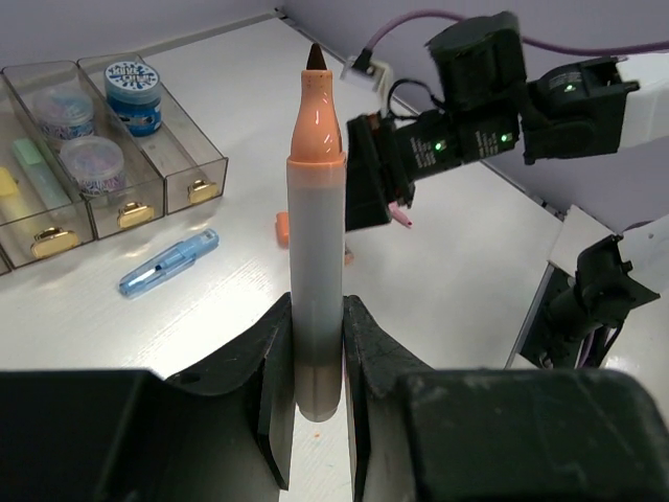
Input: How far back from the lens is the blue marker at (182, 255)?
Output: 0.450 m
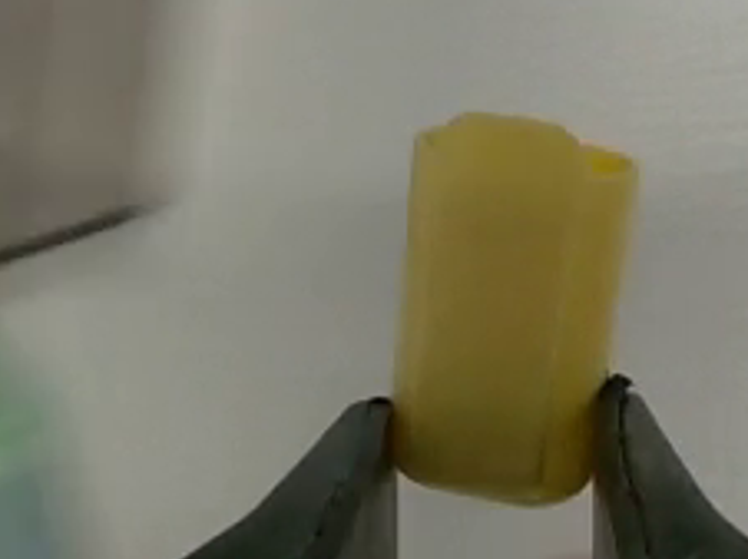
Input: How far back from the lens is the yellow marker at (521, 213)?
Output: 0.132 m
